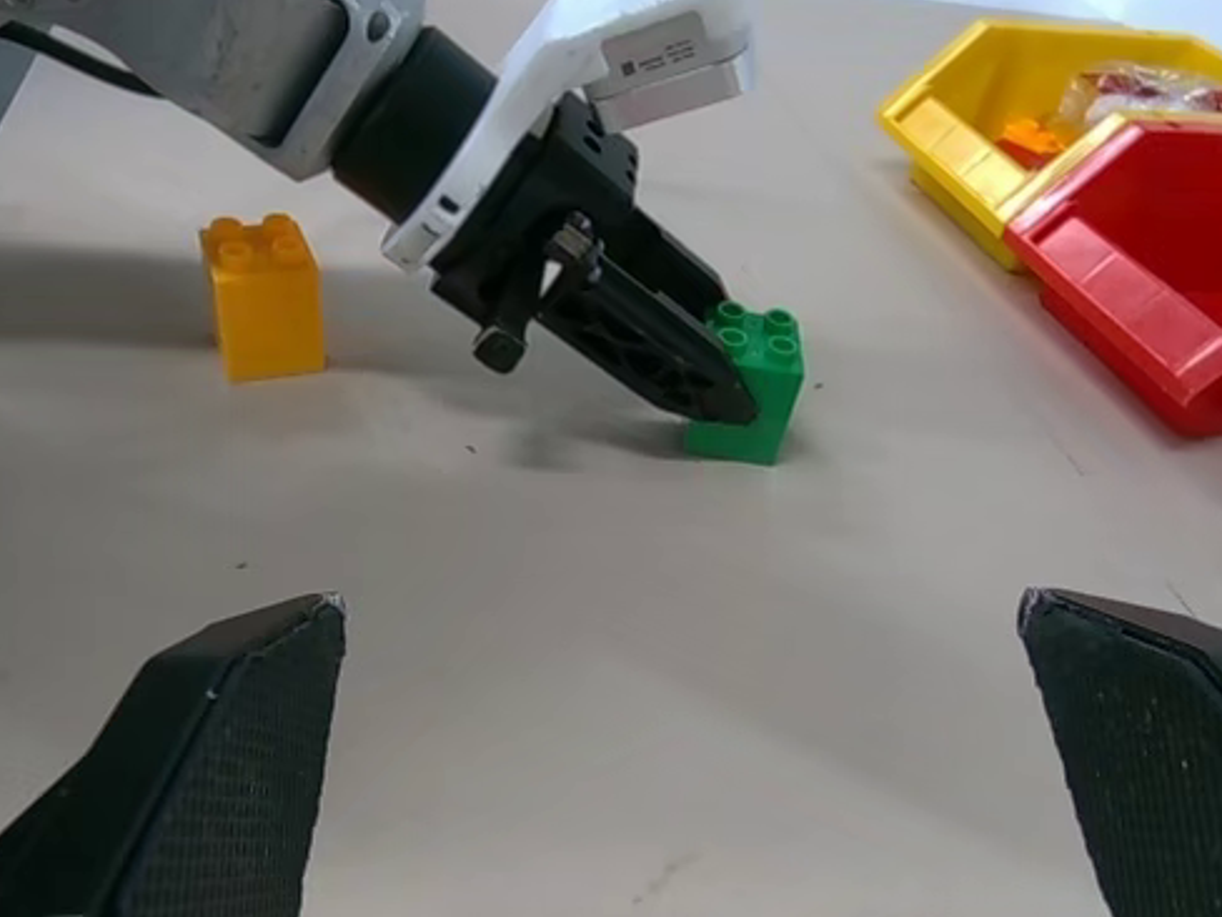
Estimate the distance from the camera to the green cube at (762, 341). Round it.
It's roughly 30 cm from the lens.
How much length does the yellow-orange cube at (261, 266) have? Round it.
Somewhere around 4 cm.
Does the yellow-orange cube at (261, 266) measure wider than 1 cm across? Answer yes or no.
Yes.
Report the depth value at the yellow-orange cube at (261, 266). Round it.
Around 28 cm.
